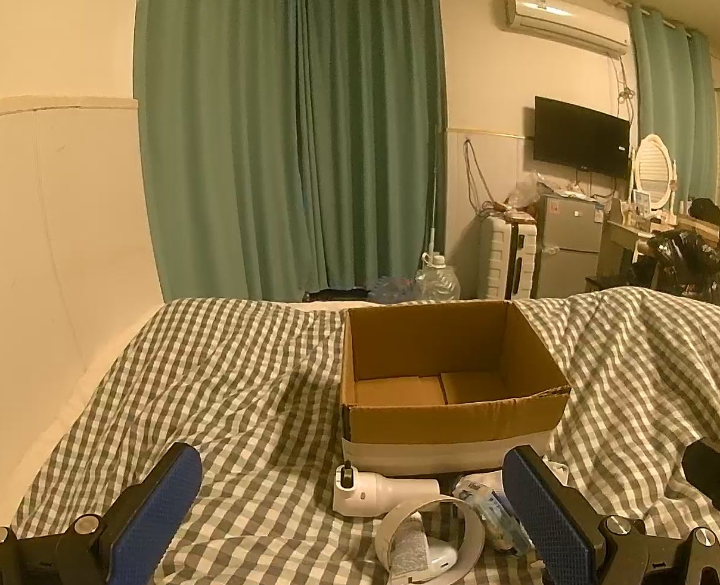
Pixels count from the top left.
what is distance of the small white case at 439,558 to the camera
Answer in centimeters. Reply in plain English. Along the camera's viewing axis, the small white case at 439,558 is 22.9 centimeters out.
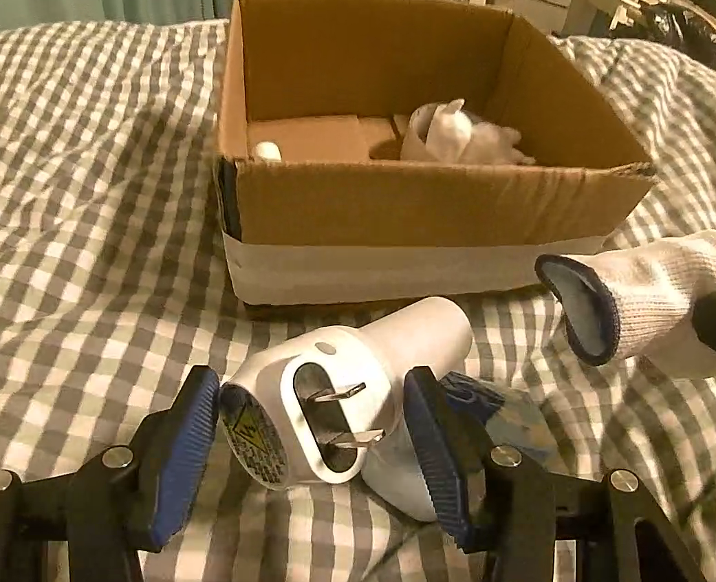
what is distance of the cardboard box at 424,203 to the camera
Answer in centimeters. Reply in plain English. Along the camera's viewing axis, the cardboard box at 424,203 is 15.9 centimeters out.
